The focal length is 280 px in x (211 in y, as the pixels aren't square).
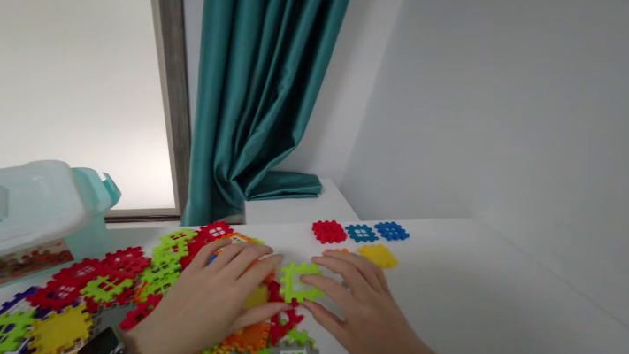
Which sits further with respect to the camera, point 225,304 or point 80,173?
point 80,173

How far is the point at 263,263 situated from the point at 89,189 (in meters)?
0.312

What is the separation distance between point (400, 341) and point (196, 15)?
3.344ft

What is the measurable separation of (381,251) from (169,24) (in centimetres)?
94.4

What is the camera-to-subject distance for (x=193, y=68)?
0.818m

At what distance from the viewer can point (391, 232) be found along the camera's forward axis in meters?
0.578

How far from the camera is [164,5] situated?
664 mm

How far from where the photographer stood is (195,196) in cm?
102.1

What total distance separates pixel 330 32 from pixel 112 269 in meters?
0.832

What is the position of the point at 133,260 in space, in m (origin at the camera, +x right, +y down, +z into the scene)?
(-0.274, 0.167, 0.409)

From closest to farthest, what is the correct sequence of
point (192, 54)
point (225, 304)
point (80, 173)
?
1. point (225, 304)
2. point (80, 173)
3. point (192, 54)

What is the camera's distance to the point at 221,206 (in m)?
1.194

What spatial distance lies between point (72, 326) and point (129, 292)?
6.7 cm

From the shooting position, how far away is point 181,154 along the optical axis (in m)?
1.051

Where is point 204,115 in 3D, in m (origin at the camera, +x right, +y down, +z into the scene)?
(-0.339, -0.250, 0.797)

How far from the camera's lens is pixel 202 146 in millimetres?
879

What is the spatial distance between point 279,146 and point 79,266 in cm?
74.0

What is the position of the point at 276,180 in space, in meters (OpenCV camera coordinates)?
(-0.171, 0.017, 1.224)

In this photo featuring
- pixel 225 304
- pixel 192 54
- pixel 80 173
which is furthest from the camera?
pixel 192 54

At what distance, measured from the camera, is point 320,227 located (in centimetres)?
54.0

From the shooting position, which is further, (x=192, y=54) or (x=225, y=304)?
(x=192, y=54)

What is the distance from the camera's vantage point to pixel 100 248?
40.6 cm
